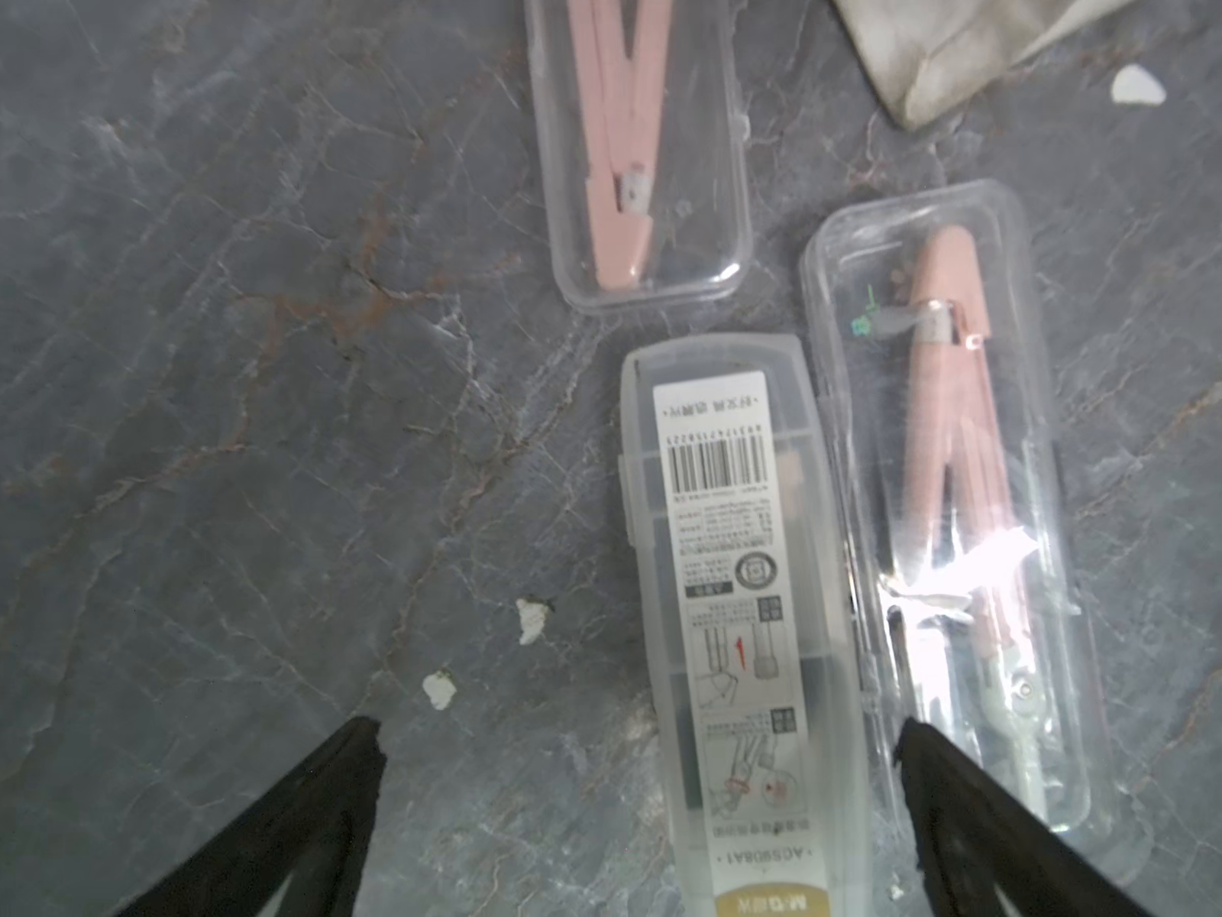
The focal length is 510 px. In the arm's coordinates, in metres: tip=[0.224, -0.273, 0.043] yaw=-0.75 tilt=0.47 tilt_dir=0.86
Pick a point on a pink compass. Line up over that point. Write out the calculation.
Pink compass: pixel (942, 401)
Spot straight below the gripper: (642, 687)
Offset right in the image ≈ 0.069 m
Offset up in the image ≈ 0.061 m
Image right, in the arm's axes = (cos(yaw), sin(yaw)) = (cos(-0.75), sin(-0.75)) = (0.732, -0.682)
Image up, in the arm's axes = (-sin(yaw), cos(yaw)) = (0.682, 0.732)
Move = offset right * image right + offset up * image up = 0.069 * (0.732, -0.682) + 0.061 * (0.682, 0.732) = (0.092, -0.002) m
Goal = tip + move = (0.224, -0.273) + (0.092, -0.002) = (0.316, -0.275) m
Length of the move = sqrt(0.092^2 + (-0.002)^2) = 0.092 m
Lined up before moving (within 0.02 m)? 0.092 >= 0.02, so no
